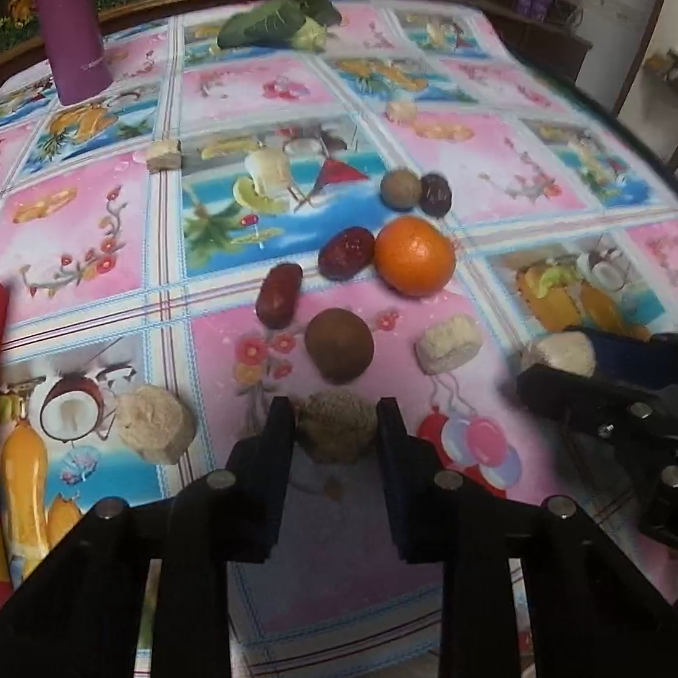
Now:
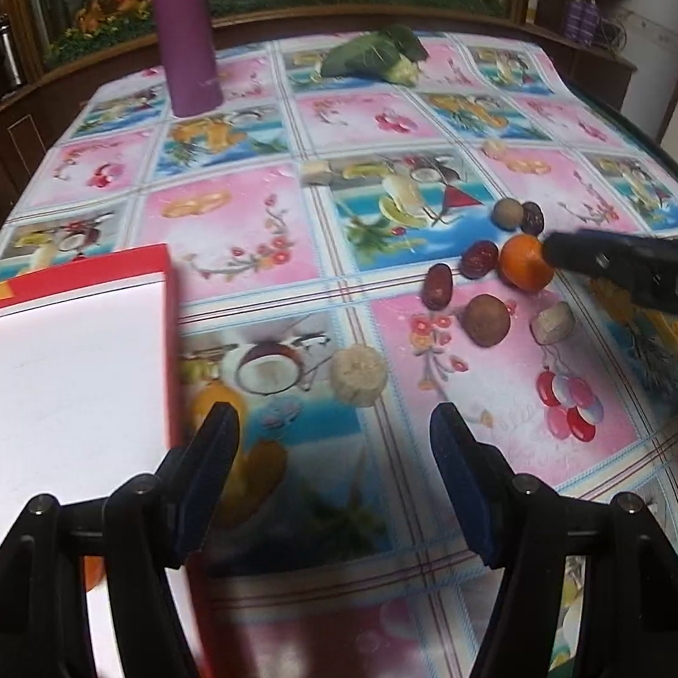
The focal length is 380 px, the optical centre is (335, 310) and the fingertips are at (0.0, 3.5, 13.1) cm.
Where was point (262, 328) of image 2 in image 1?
[70, 357]
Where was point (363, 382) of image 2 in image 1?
[148, 439]
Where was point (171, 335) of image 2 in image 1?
out of view
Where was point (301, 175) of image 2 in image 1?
[147, 159]
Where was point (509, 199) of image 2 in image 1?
[404, 171]
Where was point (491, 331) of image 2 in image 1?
[341, 361]
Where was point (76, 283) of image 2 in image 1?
out of view
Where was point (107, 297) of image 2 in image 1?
out of view
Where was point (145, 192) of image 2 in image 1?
[6, 194]
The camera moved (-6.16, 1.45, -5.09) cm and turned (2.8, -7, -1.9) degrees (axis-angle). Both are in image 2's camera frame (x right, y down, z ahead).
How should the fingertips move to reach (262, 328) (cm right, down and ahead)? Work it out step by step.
Same point in image 1: (70, 357)
Lens distortion: too large to triangulate
Estimated depth ~ 20.1 cm
Right of the camera = (x - centre x) * depth / focal length = (262 - 335) * 20.1 / 380 = -3.9 cm
Down from the camera = (y - centre y) * depth / focal length = (328 - 310) * 20.1 / 380 = 1.0 cm
From the fingertips = (right, down, depth) - fingertips = (-3.9, 1.0, 20.1) - (0.0, 3.5, 13.1) = (-3.9, -2.5, 7.0) cm
Between the fingers? no
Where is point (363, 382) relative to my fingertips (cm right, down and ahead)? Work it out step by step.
Same point in image 1: (148, 439)
Lens distortion: too large to triangulate
Estimated depth ~ 16.5 cm
Right of the camera = (x - centre x) * depth / focal length = (363 - 335) * 16.5 / 380 = 1.2 cm
Down from the camera = (y - centre y) * depth / focal length = (382 - 310) * 16.5 / 380 = 3.1 cm
From the fingertips = (right, down, depth) - fingertips = (1.2, 3.1, 16.5) - (0.0, 3.5, 13.1) = (1.2, -0.4, 3.4) cm
Between the fingers? no
